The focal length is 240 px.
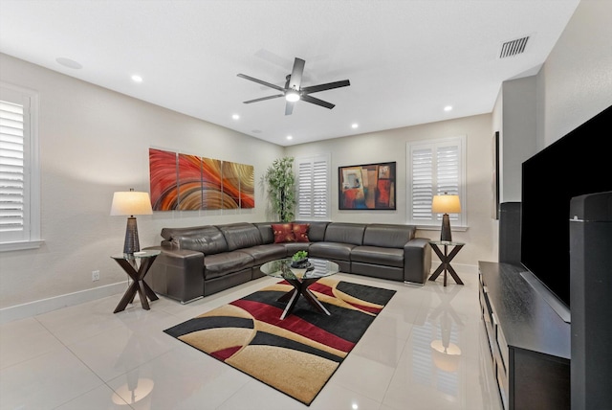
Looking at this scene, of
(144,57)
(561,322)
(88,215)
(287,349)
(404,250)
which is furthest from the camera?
(404,250)

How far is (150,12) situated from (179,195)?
108 inches

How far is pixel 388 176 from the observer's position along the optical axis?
17.0 ft

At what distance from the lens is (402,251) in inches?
160

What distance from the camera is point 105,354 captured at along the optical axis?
2084mm

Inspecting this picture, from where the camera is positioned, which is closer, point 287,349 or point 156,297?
point 287,349

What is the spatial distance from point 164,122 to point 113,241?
2.02 metres

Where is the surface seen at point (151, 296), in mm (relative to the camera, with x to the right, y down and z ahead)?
(-2020, 1194, 3191)

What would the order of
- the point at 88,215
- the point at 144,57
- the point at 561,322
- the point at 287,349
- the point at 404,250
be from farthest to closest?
the point at 404,250, the point at 88,215, the point at 144,57, the point at 287,349, the point at 561,322

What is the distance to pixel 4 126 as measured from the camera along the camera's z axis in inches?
104

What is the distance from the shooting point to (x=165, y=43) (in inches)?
94.9

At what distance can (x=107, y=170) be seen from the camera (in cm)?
339

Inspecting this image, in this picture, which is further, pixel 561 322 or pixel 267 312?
pixel 267 312

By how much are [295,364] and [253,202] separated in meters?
4.10

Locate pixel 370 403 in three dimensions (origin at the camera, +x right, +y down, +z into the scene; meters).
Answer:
(0.42, 1.28, 1.58)

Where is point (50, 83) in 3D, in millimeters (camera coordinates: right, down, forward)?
(-3082, -1457, 2939)

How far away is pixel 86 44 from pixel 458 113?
17.0ft

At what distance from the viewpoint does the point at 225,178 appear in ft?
16.4

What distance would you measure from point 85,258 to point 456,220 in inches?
230

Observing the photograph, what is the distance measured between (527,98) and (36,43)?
5433mm

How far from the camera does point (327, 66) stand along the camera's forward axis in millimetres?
2791

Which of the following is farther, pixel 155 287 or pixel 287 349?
pixel 155 287

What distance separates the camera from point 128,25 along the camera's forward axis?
2.18 metres
